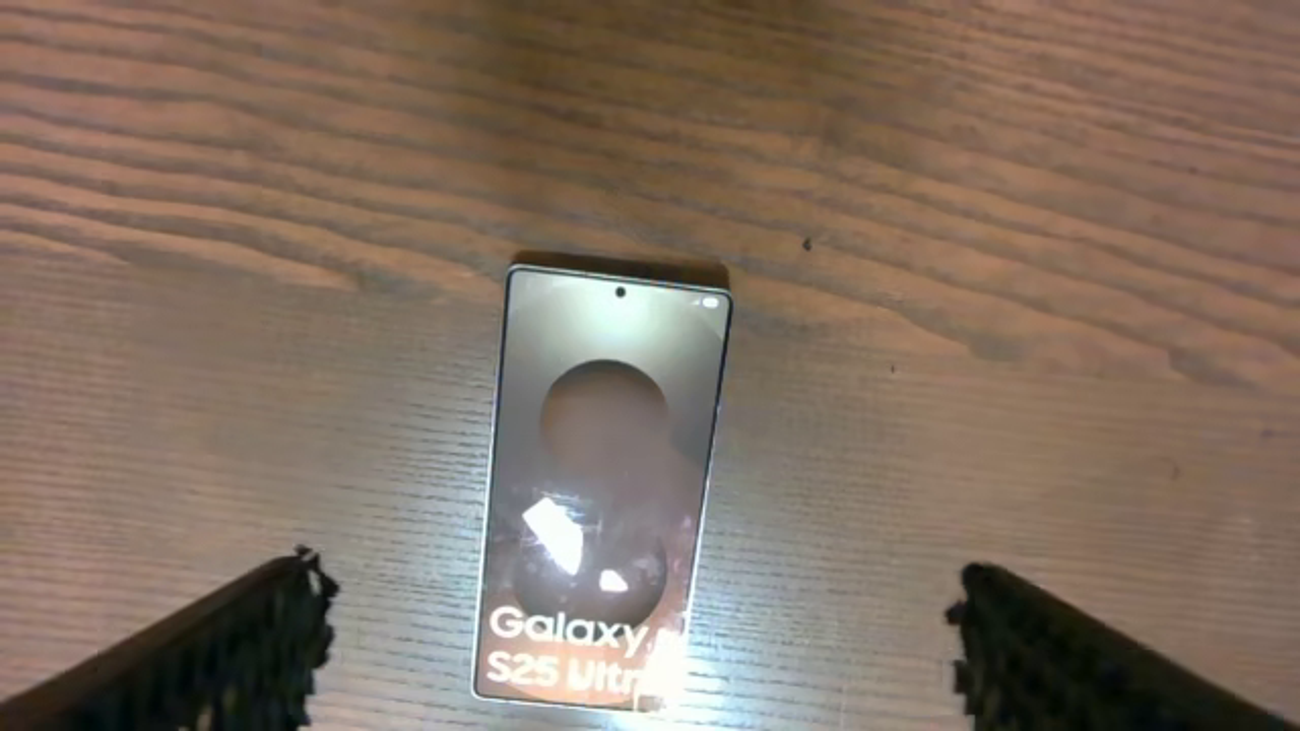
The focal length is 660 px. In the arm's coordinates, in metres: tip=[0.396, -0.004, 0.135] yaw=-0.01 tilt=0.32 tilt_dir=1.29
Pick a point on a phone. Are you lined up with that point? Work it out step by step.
Phone: at (612, 338)
Where the gripper would land: (618, 407)
Error right in the picture ≈ -0.002 m
Error up in the picture ≈ 0.025 m
Picture right, in the arm's axes = (cos(yaw), sin(yaw)) = (cos(-0.01), sin(-0.01)) = (1.000, -0.010)
Picture up, in the arm's axes = (-sin(yaw), cos(yaw)) = (0.010, 1.000)
Move = error right × picture right + error up × picture up = -0.002 × (1.000, -0.010) + 0.025 × (0.010, 1.000) = (-0.002, 0.025) m
Goal = tip + move = (0.396, -0.004) + (-0.002, 0.025) = (0.394, 0.021) m
Distance to move = √((-0.002)² + 0.025²) = 0.025 m
Lined up (within 0.02 m)? 0.025 ≥ 0.02, so no
